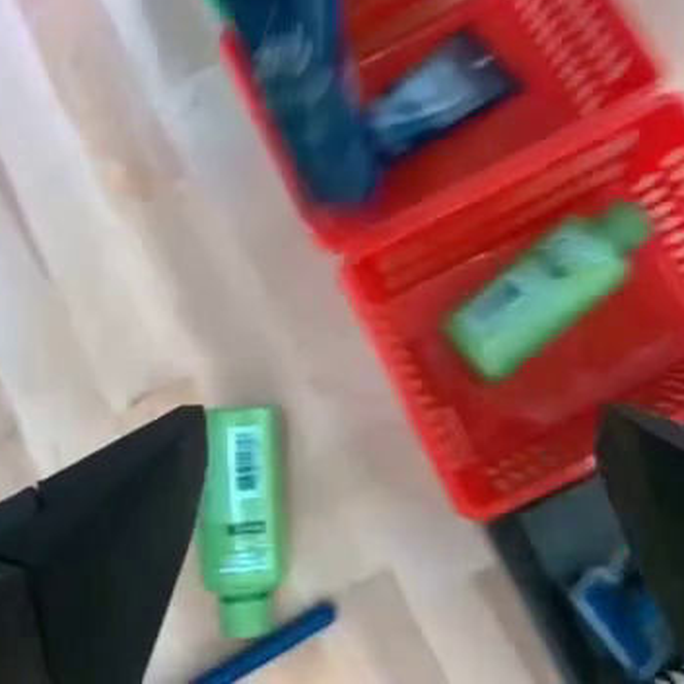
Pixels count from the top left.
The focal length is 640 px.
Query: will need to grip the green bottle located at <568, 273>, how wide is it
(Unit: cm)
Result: about 3.6 cm
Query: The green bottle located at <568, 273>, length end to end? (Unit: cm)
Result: about 10.0 cm
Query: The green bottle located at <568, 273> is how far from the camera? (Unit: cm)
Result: about 26.7 cm
